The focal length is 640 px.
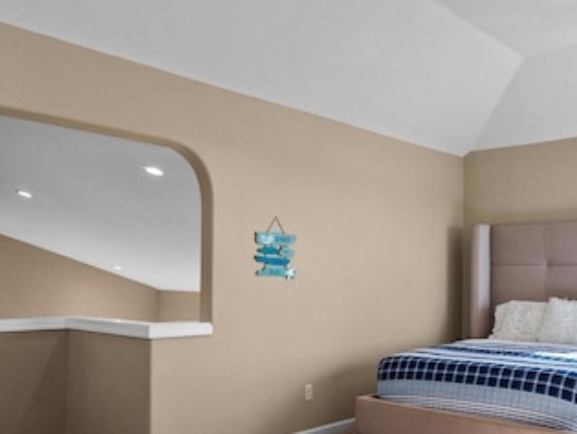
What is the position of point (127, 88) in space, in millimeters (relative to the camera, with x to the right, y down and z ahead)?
(-841, -658, 3477)

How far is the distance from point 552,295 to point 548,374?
1799 millimetres

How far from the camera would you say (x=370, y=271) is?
4.80 metres

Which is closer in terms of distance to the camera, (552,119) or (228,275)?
(228,275)

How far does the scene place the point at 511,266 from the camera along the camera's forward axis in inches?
209

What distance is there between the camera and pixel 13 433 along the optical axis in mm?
3896

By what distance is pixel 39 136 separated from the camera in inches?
207

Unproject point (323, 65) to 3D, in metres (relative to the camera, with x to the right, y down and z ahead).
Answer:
(0.21, -0.91, 4.06)

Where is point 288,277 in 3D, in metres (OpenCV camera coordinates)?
(0.00, 0.40, 4.16)

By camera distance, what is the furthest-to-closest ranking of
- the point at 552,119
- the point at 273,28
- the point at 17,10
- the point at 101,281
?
the point at 101,281
the point at 552,119
the point at 273,28
the point at 17,10

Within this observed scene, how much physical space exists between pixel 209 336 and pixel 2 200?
15.3 ft

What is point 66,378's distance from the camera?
4161 millimetres

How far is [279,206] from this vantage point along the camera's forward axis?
4.17 meters

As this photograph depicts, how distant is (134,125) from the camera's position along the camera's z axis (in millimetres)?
3475

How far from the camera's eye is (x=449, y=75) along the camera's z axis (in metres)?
4.70

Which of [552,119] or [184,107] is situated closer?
[184,107]

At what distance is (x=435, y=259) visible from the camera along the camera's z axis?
5461 millimetres

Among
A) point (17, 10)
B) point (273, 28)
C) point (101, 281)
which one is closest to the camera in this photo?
point (17, 10)

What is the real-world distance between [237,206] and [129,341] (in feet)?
3.35

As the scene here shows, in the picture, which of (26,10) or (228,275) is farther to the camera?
(228,275)

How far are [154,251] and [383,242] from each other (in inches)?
127

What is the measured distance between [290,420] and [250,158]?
67.9 inches

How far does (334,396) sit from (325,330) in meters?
0.49
